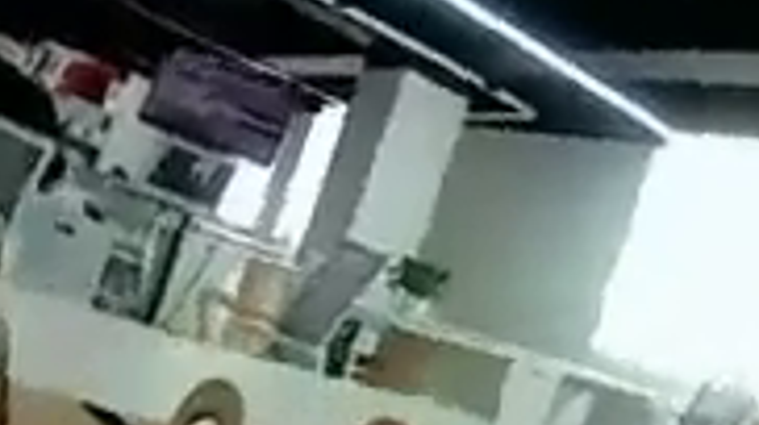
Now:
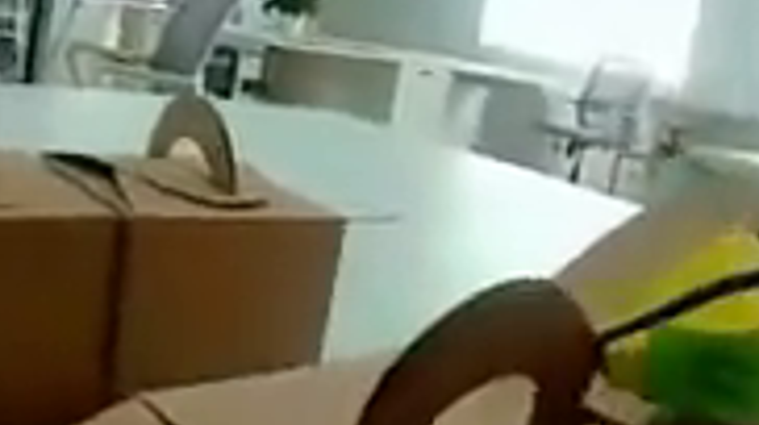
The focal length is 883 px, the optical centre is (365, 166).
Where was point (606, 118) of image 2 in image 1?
out of view
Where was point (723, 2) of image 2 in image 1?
out of view
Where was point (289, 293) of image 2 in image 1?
out of view
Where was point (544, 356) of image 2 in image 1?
out of view
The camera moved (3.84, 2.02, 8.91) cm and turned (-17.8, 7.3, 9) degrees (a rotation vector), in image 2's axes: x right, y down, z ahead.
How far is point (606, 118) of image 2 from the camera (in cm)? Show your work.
Match in image 1: out of view, so can't triangulate
Depth: about 458.2 cm
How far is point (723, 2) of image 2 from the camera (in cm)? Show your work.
Match in image 1: out of view, so can't triangulate
Depth: about 438.8 cm
